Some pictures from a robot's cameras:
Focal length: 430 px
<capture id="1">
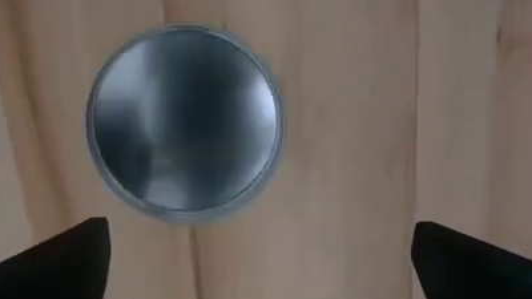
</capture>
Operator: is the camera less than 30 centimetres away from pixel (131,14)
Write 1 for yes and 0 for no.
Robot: 1
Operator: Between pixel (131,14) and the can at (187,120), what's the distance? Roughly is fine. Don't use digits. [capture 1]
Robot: Eleven centimetres.
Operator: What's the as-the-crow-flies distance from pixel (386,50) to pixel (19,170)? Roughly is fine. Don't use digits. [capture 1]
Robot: Twenty-two centimetres.
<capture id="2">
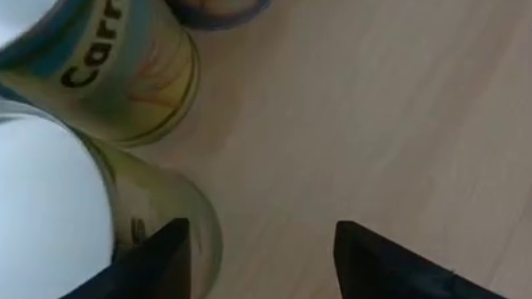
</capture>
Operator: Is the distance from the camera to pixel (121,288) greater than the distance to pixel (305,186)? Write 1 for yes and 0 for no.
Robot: 0
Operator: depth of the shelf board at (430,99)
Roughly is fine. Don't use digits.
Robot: Eighteen centimetres.
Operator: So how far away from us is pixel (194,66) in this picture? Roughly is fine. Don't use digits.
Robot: Nineteen centimetres.
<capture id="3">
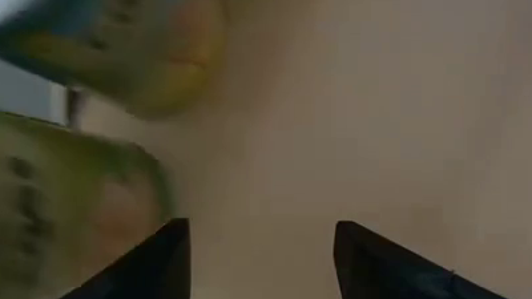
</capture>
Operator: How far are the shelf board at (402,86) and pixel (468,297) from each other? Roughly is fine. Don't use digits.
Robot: Ten centimetres.
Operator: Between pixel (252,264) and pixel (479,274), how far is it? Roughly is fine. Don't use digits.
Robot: Eight centimetres.
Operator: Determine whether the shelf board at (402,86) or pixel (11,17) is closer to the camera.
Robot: Pixel (11,17).
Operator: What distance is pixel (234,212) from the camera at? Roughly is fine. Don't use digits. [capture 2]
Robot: Eighteen centimetres.
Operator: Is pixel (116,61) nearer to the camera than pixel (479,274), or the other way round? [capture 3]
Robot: Pixel (116,61).
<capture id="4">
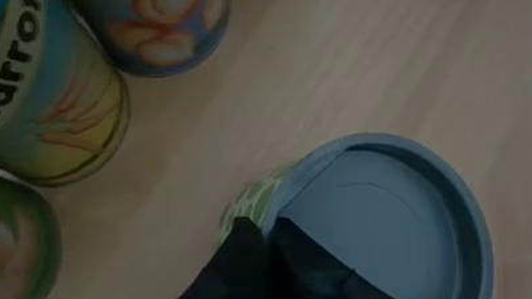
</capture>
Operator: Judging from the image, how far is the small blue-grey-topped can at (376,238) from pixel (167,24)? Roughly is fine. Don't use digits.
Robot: Eleven centimetres.
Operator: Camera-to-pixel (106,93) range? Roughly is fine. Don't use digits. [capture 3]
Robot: Fourteen centimetres.
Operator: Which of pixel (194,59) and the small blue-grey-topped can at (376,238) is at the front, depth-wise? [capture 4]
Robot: The small blue-grey-topped can at (376,238).
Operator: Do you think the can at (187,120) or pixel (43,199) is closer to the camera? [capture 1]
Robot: The can at (187,120).
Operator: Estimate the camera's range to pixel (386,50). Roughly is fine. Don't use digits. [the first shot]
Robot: Twenty-five centimetres.
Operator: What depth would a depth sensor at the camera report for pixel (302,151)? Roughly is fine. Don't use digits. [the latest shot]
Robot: Eighteen centimetres.
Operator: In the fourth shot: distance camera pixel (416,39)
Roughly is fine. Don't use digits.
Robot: Nineteen centimetres.
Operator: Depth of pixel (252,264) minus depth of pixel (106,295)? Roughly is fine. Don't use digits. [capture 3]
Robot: Ten centimetres.
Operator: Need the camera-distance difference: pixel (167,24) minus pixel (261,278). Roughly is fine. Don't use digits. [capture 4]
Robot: Nine centimetres.
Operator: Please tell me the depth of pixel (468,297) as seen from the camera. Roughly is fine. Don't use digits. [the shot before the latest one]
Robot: Seven centimetres.
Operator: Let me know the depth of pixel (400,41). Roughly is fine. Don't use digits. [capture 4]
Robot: Nineteen centimetres.
